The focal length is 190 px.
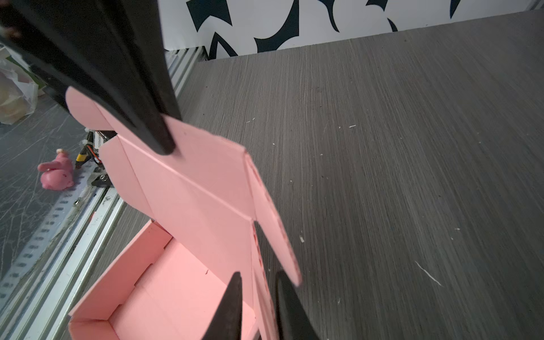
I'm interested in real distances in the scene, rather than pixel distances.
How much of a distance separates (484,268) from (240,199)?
0.24m

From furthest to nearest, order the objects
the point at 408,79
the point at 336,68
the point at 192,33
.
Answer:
1. the point at 192,33
2. the point at 336,68
3. the point at 408,79

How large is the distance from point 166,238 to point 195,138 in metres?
0.18

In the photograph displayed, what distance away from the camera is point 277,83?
0.38 m

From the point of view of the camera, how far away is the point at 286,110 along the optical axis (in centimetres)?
33.2

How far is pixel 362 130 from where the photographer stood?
278 mm

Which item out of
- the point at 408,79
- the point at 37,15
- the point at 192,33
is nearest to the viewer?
the point at 37,15

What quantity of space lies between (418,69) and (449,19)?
237 mm

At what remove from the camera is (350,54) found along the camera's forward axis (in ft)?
1.25

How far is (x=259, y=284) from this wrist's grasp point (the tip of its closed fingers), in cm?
1.4

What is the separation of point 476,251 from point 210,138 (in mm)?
261

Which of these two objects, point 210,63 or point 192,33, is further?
point 192,33

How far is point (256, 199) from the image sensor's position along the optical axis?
0.08 meters

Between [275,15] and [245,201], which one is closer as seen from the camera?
[245,201]

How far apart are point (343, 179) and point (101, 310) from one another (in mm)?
297

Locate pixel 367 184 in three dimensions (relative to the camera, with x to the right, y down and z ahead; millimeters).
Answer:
(132, 15, 233)

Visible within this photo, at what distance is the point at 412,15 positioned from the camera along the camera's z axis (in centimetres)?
42.6

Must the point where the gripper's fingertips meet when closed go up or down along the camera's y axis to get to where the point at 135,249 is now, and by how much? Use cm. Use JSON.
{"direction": "down", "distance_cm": 2.7}

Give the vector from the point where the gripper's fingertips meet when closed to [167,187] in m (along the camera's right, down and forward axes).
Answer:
(-0.062, -0.041, 0.035)

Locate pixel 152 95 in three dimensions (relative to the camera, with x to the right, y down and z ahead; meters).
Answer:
(-0.045, -0.030, 0.080)

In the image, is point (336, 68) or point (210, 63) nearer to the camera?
point (336, 68)

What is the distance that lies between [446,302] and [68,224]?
46.4cm

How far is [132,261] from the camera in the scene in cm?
20.2

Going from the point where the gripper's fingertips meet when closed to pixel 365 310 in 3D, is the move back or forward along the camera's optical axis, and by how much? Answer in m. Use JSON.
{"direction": "forward", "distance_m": 0.078}

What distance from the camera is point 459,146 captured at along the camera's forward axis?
0.24 metres

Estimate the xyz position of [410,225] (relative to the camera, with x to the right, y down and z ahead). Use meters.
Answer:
(0.160, 0.053, 0.201)

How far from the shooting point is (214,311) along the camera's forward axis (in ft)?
0.62
